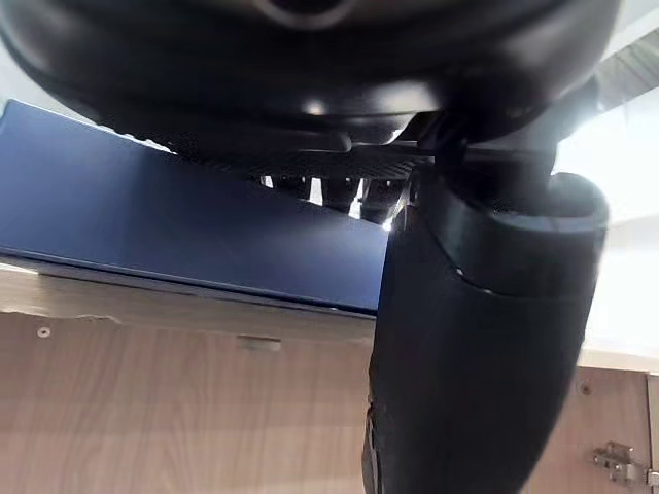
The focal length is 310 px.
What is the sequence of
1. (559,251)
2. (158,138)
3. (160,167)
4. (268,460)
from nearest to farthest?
(559,251)
(158,138)
(160,167)
(268,460)

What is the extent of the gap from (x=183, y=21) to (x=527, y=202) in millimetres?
52

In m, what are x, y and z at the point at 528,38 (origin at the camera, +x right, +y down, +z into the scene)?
(0.023, -0.028, 0.038)

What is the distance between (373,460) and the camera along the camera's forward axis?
0.080 m

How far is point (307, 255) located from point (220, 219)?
2.7cm

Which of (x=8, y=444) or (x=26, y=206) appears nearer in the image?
(x=26, y=206)

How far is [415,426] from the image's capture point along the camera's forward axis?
6.0 centimetres

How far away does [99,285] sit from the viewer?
81 millimetres

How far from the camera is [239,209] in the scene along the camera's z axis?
0.294 ft

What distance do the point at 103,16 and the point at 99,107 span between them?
1.8 cm

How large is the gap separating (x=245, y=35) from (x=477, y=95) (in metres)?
0.033

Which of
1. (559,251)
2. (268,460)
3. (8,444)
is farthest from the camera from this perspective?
(268,460)

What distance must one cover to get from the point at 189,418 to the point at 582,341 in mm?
395

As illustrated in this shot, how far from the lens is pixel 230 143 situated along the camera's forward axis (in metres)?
0.062

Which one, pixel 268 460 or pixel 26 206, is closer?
pixel 26 206

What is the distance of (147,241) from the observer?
75 millimetres

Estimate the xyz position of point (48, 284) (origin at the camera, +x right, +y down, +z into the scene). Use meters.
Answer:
(-0.082, 0.006, 0.086)

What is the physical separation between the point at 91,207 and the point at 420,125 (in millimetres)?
76

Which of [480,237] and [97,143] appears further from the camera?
[97,143]

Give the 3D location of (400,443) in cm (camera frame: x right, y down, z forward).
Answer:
(1.2, 3.8, 6.5)

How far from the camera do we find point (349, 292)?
0.099 meters

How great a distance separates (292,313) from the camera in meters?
0.098

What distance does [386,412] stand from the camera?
0.070 meters
